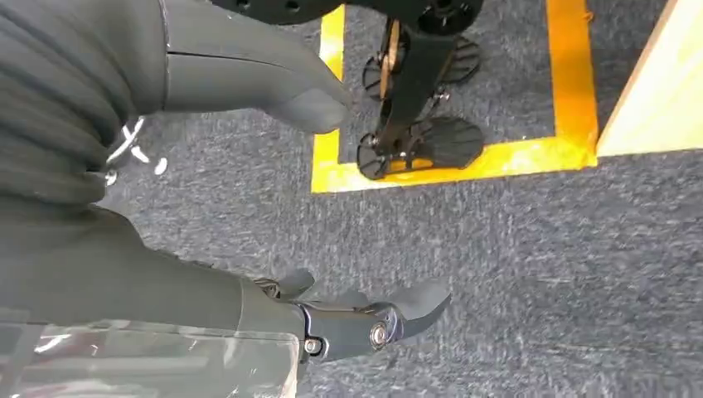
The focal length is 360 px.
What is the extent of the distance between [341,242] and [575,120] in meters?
0.472

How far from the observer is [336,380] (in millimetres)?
654

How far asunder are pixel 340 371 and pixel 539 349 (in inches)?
13.33

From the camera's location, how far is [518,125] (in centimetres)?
64.2

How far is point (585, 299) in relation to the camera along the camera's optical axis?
0.535 m

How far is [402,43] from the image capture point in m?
0.399

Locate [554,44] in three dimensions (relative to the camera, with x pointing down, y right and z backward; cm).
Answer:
(-28.9, 37.1, -65.3)

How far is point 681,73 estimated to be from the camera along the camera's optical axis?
387 mm

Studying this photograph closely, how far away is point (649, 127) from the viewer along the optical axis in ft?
1.600

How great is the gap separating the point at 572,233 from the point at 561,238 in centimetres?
1.7

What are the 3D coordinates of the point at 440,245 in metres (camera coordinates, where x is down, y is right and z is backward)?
(0.078, 0.159, -0.643)

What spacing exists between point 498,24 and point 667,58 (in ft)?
1.312

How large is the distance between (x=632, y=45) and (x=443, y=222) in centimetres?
43.6

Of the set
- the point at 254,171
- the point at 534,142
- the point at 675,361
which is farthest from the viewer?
the point at 254,171

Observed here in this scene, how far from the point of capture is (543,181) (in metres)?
0.602

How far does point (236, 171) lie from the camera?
0.890 metres

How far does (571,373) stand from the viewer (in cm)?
51.8

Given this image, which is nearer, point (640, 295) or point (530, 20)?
point (640, 295)

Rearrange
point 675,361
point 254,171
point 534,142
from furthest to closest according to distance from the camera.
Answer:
point 254,171 > point 534,142 > point 675,361

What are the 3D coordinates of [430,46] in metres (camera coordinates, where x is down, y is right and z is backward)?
(-0.161, 0.081, -0.370)

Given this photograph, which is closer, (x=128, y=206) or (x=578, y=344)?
(x=578, y=344)

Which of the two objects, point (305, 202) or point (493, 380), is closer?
point (493, 380)

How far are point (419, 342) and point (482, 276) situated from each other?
6.19 inches
